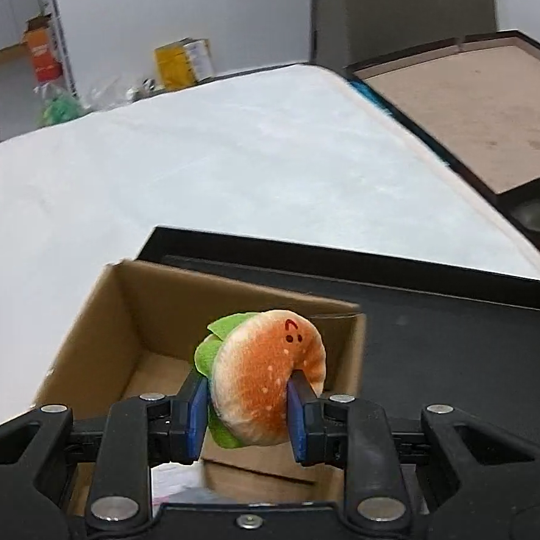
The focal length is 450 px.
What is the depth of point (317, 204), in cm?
44.9
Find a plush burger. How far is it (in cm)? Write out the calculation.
Location: (267, 375)
Edges: (254, 312), (269, 445)
Span in the image = sqrt((269 - 254)^2 + (445 - 312)^2) = 134 px
Physical span ≈ 3.9 cm
Depth = focal length * physical span / span in the image = 450 * 3.9 / 134 = 13.1 cm
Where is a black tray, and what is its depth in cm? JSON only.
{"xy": [481, 330], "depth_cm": 32.8}
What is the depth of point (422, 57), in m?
0.66
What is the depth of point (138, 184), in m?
0.50
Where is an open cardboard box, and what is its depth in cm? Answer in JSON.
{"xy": [116, 330], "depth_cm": 27.9}
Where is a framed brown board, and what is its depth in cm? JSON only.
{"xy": [500, 111], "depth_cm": 57.0}
